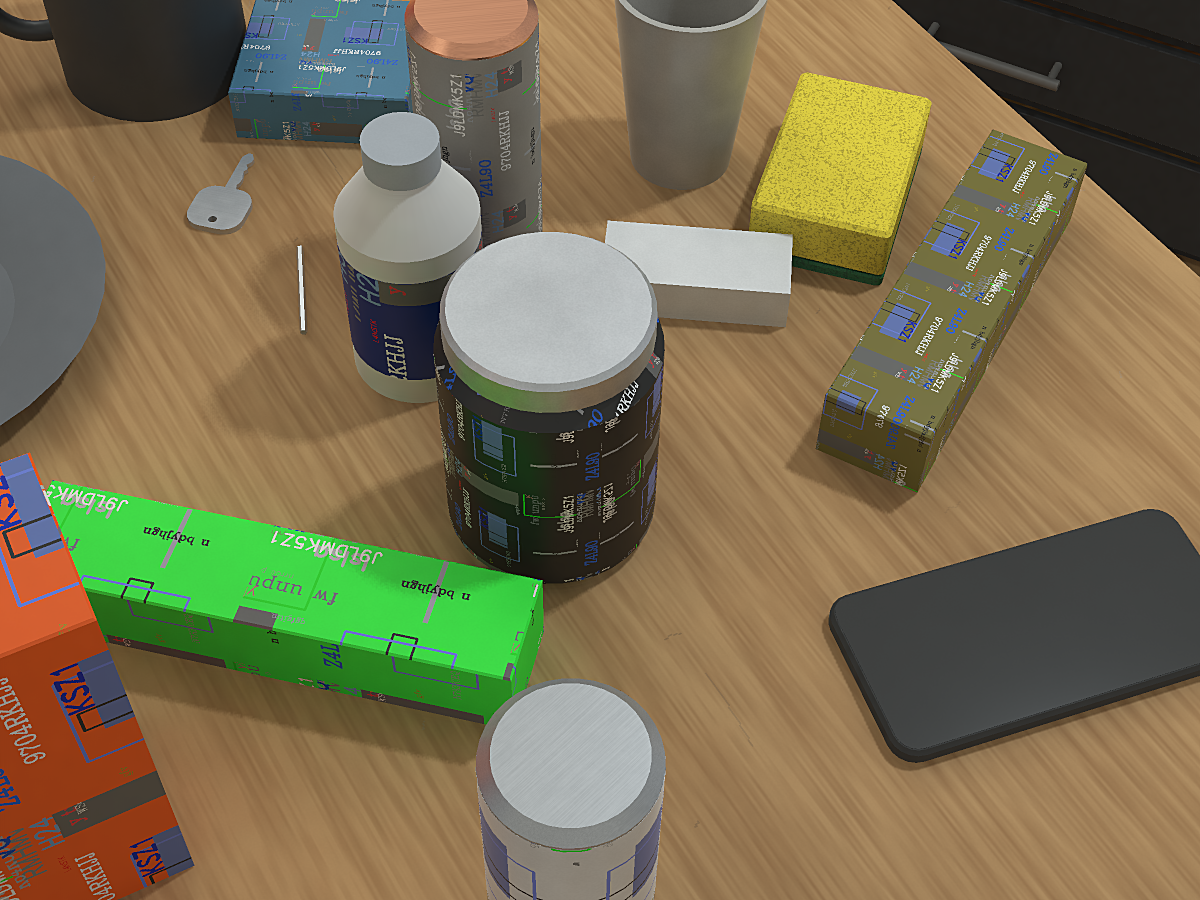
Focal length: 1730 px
Operator: Which of the can at 483,101 and the jar at 550,405 is at the front, depth-wise?
Options: the can | the jar
Robot: the jar
Operator: Next, the distance between the jar at 550,405 and the key at 223,204.
Options: 11.0 in | 15.9 in
Robot: 11.0 in
Operator: Of the two, the spot at pixel 505,897 and the key at 223,204, which one is farther back?
Options: the spot at pixel 505,897 | the key at 223,204
Robot: the key at 223,204
